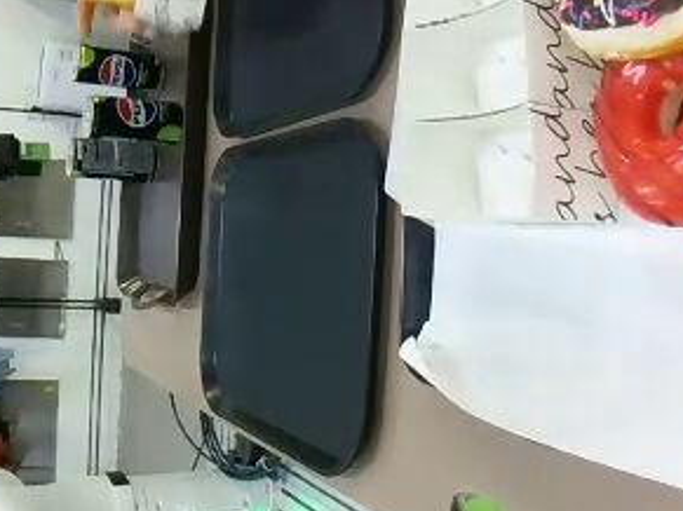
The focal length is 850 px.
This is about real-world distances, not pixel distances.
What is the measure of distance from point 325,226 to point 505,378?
0.866 ft

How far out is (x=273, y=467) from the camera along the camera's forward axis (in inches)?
41.86

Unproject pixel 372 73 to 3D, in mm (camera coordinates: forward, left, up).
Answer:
(611, -24, 132)

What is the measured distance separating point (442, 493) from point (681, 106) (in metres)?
0.29

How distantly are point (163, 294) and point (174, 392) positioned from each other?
12.2cm

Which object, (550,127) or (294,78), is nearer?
(550,127)

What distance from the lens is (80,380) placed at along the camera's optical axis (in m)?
4.44

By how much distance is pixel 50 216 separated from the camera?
4365 mm

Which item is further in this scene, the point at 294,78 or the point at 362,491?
the point at 294,78

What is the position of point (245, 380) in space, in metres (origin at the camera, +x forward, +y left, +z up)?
(0.788, 0.089, -0.118)

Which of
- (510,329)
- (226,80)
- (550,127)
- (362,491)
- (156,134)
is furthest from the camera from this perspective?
(156,134)

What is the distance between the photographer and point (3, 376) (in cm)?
425.4

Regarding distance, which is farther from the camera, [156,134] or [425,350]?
[156,134]

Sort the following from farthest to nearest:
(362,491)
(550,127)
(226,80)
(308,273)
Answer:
1. (226,80)
2. (308,273)
3. (362,491)
4. (550,127)

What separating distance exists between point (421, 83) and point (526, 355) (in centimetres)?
17.4

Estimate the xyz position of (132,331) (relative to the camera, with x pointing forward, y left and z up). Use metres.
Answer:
(1.159, 0.290, -0.107)

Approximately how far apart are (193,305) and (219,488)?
312mm

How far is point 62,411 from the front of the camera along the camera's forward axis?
4391 mm

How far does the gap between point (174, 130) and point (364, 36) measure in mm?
446

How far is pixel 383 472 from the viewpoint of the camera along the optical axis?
57.3 centimetres

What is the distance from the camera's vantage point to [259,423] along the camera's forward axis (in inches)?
29.73

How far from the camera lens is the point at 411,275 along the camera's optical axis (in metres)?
0.54

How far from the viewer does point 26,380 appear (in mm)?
4310
